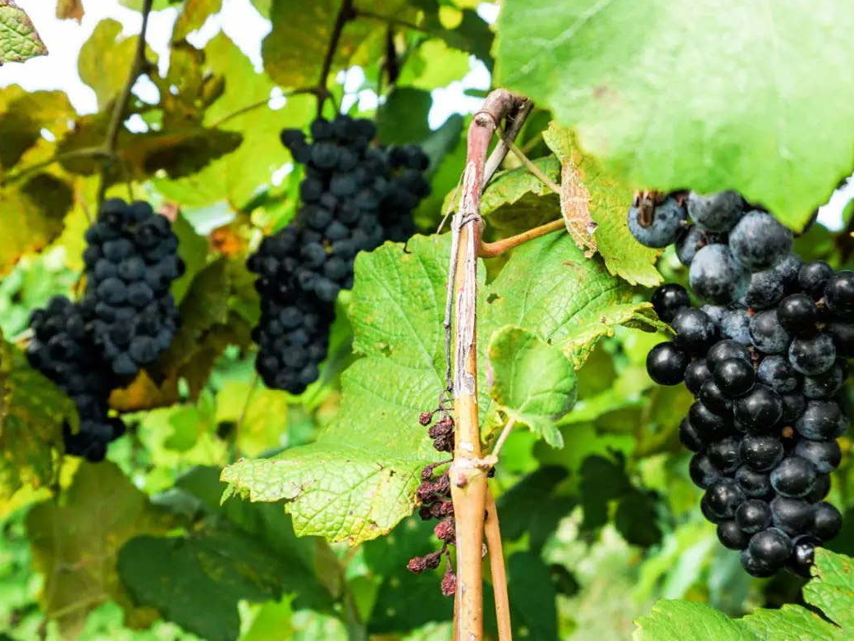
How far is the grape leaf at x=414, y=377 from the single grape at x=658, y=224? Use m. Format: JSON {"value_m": 0.107}
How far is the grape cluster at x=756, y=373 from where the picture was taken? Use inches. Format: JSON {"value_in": 18.0}
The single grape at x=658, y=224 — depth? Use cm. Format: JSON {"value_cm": 44.7}
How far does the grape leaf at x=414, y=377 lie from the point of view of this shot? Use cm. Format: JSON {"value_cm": 48.8}
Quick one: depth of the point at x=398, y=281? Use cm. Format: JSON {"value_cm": 50.3}
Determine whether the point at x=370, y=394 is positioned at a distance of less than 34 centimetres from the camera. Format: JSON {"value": false}
